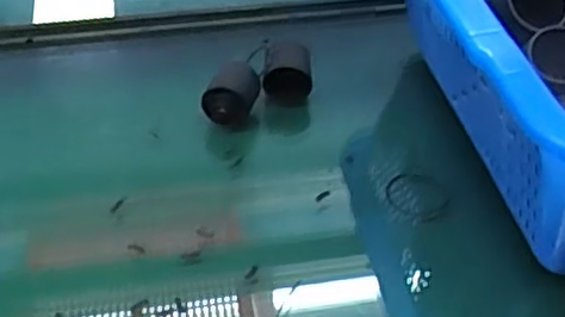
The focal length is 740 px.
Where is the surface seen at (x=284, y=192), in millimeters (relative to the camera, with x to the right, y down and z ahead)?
(2, 36, 785)

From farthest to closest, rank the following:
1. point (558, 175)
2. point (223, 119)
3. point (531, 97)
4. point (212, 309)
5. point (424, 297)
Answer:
1. point (212, 309)
2. point (424, 297)
3. point (223, 119)
4. point (558, 175)
5. point (531, 97)

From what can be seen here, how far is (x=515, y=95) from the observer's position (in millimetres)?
291

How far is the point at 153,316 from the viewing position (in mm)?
736

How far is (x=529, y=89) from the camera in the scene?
292 mm

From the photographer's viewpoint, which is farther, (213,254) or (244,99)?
(213,254)

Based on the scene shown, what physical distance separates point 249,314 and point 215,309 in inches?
1.43

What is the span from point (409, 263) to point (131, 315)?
1.082ft

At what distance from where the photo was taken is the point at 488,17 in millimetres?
328

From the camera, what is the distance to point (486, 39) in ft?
1.04

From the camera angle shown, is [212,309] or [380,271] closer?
[380,271]

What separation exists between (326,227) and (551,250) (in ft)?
1.42

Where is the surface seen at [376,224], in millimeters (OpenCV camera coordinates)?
(68, 48, 541)

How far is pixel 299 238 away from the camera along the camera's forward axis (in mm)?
789

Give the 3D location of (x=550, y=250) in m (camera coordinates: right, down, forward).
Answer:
(0.129, 0.045, 0.359)

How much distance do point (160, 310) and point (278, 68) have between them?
363 mm

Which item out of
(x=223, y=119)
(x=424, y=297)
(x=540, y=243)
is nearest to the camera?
(x=540, y=243)

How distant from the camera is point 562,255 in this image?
0.35 m

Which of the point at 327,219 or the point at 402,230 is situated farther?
the point at 327,219

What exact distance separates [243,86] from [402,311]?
19.3 centimetres

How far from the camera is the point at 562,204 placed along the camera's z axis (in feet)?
1.08

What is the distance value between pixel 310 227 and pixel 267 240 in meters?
0.05

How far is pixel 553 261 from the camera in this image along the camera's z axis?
36.2 centimetres
